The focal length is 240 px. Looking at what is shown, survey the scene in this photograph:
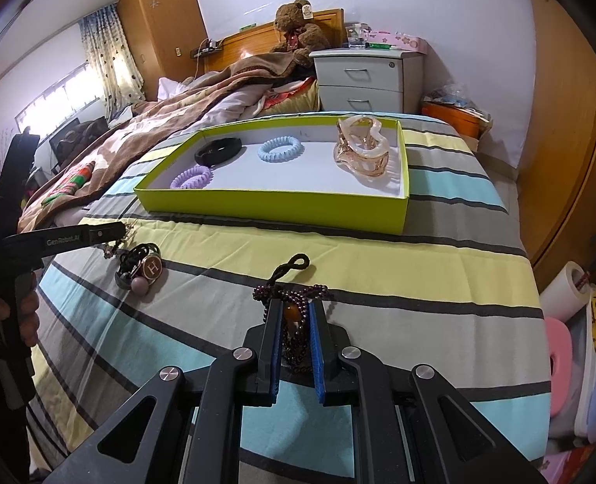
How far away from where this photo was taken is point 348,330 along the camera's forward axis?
0.405ft

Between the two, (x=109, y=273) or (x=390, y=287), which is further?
(x=109, y=273)

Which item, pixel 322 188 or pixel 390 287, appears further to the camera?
pixel 322 188

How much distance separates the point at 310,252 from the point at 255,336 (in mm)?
85

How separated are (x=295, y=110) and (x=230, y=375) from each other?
103.8 centimetres

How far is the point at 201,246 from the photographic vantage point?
0.615 ft

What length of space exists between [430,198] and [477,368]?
0.141 m

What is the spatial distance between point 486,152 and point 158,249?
1.476m

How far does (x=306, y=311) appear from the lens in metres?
0.116

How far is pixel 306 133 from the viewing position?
274 mm

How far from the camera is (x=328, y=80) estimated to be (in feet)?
2.811

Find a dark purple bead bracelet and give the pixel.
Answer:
(294, 297)

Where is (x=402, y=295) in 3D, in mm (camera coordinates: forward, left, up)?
(130, -62, -32)

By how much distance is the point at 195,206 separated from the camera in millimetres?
204

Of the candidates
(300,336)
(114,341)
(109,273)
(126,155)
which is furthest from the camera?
(126,155)

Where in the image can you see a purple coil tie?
(191,178)

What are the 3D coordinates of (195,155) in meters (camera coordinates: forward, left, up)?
(0.274, 0.130, 0.111)

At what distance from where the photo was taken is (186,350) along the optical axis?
0.128 m

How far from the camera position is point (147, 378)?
114mm

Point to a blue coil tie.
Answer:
(280,148)

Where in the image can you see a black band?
[218, 149]

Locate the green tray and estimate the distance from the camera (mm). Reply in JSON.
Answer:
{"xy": [280, 211], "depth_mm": 178}
